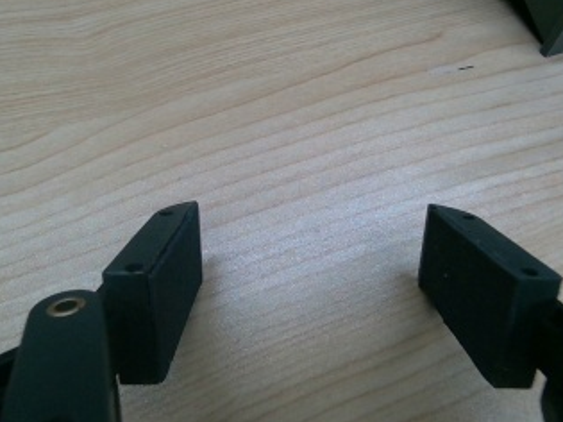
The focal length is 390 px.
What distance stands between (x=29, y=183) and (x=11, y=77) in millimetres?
52

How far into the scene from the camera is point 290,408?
0.09 m

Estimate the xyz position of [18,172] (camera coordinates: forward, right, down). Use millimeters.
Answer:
(125, -86, -13)

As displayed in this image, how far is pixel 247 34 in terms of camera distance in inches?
6.27

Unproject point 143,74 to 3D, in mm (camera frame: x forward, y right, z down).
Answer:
(147, -53, -52)

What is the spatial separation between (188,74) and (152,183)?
0.163 ft

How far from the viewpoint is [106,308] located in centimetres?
6.6

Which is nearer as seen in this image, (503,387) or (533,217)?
(503,387)

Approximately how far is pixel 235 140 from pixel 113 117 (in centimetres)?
4.5

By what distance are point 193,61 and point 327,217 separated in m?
0.08

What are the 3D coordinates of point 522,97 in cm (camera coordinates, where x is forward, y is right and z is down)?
(14.5, 9.0, -4.2)

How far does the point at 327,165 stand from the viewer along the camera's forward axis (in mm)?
129

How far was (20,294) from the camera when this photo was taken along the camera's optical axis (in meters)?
0.11

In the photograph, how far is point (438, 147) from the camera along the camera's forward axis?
13.3 cm

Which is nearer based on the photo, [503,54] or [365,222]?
[365,222]

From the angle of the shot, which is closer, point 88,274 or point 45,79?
point 88,274

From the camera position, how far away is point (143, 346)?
68mm

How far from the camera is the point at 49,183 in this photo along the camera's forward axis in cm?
12.3

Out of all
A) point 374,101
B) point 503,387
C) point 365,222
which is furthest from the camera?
point 374,101

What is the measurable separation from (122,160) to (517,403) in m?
0.13

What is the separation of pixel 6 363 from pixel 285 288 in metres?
0.07

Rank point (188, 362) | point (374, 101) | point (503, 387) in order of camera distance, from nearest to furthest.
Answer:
1. point (503, 387)
2. point (188, 362)
3. point (374, 101)

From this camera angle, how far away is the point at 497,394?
9.5cm
